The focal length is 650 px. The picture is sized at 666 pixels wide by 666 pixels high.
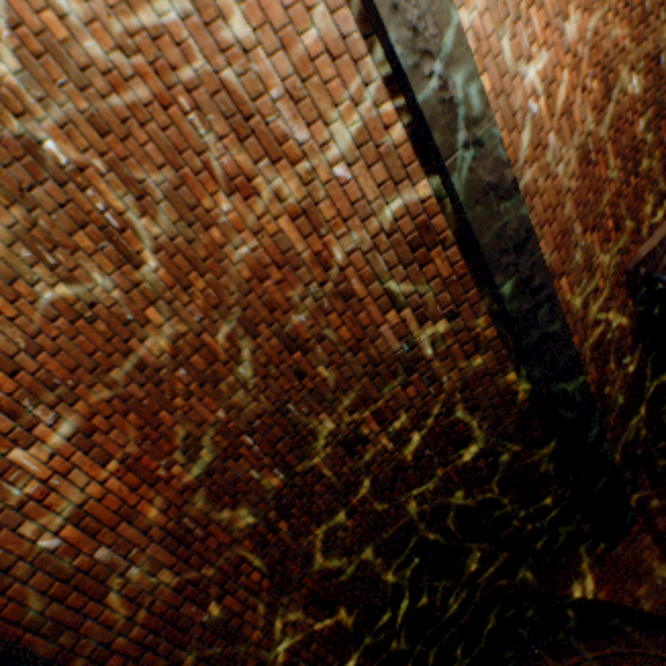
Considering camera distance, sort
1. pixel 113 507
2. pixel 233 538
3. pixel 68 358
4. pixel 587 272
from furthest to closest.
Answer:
pixel 587 272 > pixel 233 538 > pixel 113 507 > pixel 68 358

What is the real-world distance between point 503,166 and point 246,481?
3287 mm

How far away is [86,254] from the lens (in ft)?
14.6

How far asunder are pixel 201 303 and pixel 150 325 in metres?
0.38

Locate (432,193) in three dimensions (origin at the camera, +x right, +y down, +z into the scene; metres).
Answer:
(0.80, -1.05, 5.21)

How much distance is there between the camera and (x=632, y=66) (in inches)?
250

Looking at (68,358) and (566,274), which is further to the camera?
(566,274)

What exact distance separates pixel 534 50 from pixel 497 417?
3298mm

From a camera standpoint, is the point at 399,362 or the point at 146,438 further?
the point at 399,362

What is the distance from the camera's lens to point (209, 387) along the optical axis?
5087 mm

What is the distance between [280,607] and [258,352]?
2.53 m

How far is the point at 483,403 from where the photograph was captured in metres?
6.36

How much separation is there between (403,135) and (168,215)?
5.70 ft

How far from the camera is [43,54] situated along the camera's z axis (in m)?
4.06

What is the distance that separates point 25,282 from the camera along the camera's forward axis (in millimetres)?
4302

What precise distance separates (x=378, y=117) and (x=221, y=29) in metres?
1.13

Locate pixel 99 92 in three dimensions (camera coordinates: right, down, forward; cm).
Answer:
(-129, -132, 423)

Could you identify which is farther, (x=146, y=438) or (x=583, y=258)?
(x=583, y=258)

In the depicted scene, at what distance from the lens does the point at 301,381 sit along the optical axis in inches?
215

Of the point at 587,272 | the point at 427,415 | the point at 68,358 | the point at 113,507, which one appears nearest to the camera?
the point at 68,358

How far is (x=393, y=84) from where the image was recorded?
4.77 metres

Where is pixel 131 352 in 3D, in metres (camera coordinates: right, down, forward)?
(-1.33, 0.17, 4.73)

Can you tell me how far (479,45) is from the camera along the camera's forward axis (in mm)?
5085
